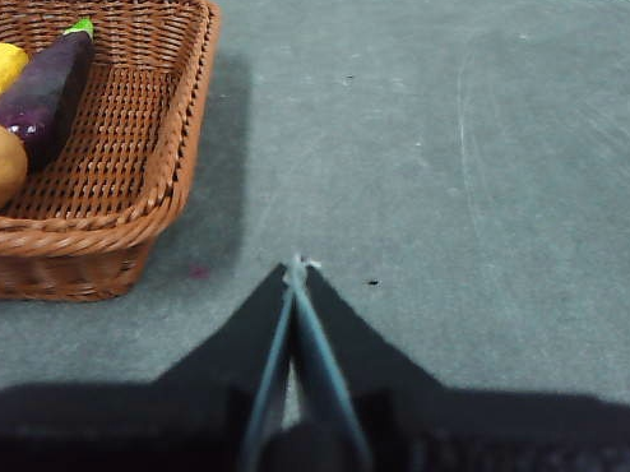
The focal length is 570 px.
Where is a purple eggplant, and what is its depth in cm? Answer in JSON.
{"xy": [37, 107], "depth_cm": 32.0}
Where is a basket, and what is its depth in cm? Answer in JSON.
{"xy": [74, 239], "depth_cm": 21.7}
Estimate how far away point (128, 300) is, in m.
0.27
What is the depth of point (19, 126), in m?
0.30
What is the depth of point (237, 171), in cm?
36.3
